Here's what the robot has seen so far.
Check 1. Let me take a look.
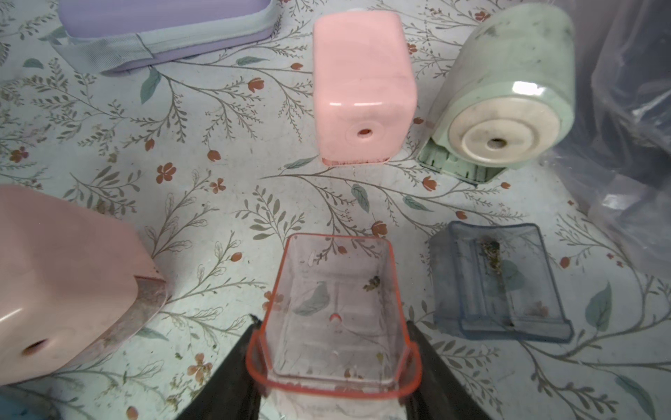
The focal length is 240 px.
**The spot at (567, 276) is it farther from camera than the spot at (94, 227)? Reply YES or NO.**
YES.

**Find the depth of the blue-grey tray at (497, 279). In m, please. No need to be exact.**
0.16 m.

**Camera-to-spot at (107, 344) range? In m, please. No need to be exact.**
0.14 m.

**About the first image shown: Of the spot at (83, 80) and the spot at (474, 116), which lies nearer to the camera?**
The spot at (474, 116).

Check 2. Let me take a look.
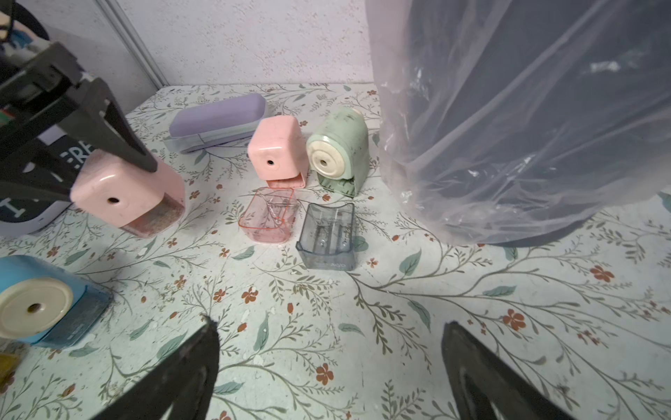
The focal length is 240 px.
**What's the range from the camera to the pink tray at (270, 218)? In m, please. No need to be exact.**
0.31 m.

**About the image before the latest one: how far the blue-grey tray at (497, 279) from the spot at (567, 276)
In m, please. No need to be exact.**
0.05 m.

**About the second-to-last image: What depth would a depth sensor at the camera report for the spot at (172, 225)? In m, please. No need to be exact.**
0.18 m.

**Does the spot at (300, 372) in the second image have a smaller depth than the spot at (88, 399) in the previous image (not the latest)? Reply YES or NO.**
NO.

